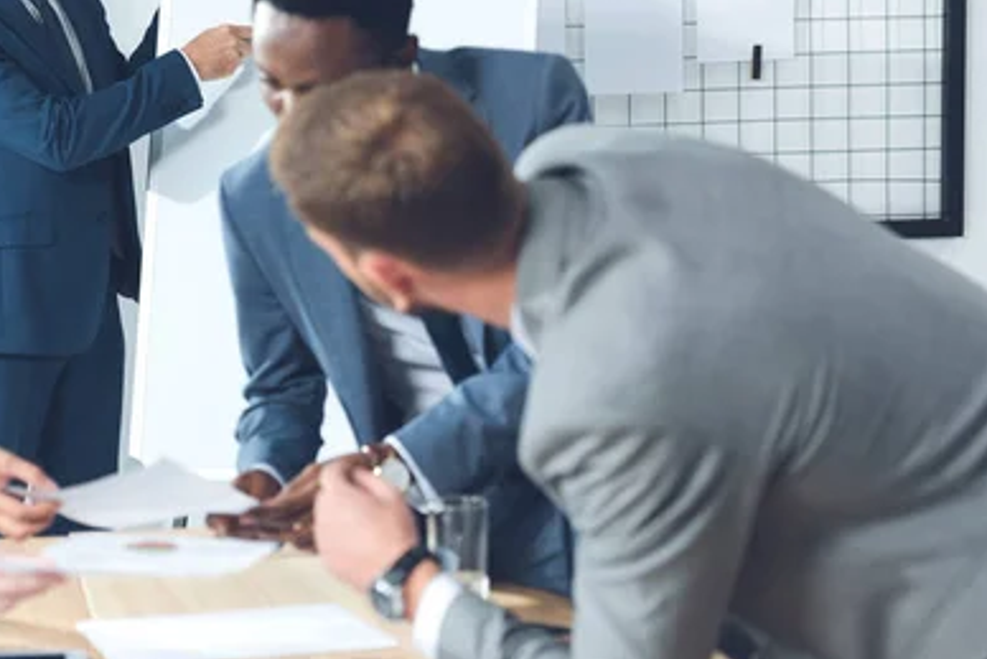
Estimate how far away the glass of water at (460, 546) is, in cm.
178.8
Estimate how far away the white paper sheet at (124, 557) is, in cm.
179.1
